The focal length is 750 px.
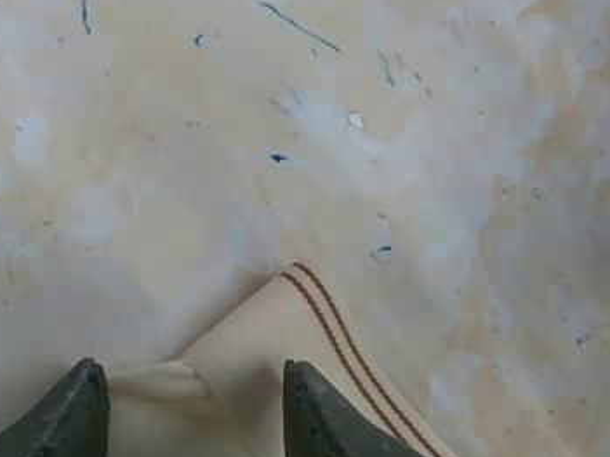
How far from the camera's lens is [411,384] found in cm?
18.0

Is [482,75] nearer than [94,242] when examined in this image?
No

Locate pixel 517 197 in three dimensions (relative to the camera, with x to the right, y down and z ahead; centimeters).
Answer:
(5.6, -0.8, 21.3)

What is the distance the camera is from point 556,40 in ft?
0.786

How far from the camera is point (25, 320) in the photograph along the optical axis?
0.480 ft

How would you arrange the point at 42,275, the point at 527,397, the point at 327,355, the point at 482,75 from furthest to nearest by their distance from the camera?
1. the point at 482,75
2. the point at 527,397
3. the point at 327,355
4. the point at 42,275

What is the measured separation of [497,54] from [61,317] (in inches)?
5.76

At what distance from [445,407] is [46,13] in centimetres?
13.2

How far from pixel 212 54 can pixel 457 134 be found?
2.76 inches

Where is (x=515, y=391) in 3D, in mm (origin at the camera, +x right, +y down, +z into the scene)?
(51, 41, 192)

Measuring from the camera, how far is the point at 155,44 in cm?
18.1

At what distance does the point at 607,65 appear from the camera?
0.246 m

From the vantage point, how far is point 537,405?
0.635 ft

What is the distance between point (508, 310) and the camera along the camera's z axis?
0.199 meters

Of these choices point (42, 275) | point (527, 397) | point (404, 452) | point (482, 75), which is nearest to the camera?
point (404, 452)

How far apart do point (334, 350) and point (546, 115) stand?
10.1 centimetres

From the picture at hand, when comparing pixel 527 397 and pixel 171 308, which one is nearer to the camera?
pixel 171 308

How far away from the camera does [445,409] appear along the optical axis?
0.596 feet

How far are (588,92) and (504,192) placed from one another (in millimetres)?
50

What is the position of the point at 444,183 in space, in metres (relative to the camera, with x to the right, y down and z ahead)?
(0.035, -0.011, 0.204)

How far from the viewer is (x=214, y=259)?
0.555ft

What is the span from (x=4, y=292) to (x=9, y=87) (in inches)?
1.86

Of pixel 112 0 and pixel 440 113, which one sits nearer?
pixel 112 0
